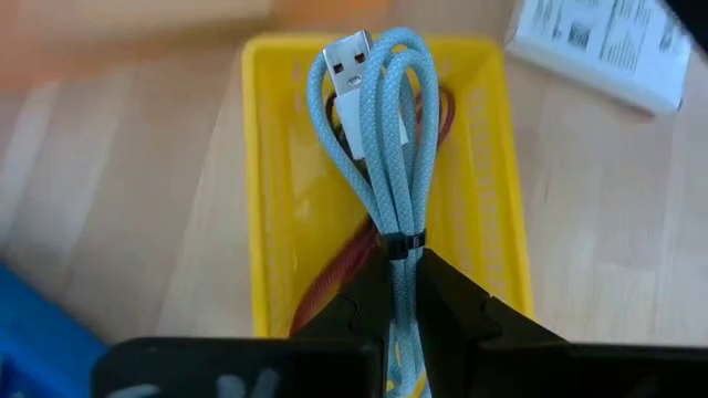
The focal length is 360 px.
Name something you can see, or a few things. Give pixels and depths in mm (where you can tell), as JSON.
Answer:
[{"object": "red cord", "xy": [349, 260]}, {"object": "yellow bin", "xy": [277, 199], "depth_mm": 168}]

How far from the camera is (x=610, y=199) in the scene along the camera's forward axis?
227 millimetres

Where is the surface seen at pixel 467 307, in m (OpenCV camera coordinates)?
(0.021, 0.020, 0.068)

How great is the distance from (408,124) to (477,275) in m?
0.114

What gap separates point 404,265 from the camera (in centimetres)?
9.2

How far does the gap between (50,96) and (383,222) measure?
0.201 m

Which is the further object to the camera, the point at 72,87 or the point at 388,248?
the point at 72,87

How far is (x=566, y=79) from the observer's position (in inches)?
9.13

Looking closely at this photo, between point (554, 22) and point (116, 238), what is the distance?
11.02 inches

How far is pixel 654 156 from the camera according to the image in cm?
23.6

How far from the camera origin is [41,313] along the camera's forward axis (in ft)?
0.494

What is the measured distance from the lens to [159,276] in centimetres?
18.5

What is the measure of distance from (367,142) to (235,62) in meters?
0.150

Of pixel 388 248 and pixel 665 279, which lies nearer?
pixel 388 248

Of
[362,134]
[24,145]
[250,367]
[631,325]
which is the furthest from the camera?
[631,325]

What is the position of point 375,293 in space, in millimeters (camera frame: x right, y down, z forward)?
(4, 19, 74)

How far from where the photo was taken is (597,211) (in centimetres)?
22.5

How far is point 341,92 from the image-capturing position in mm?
90
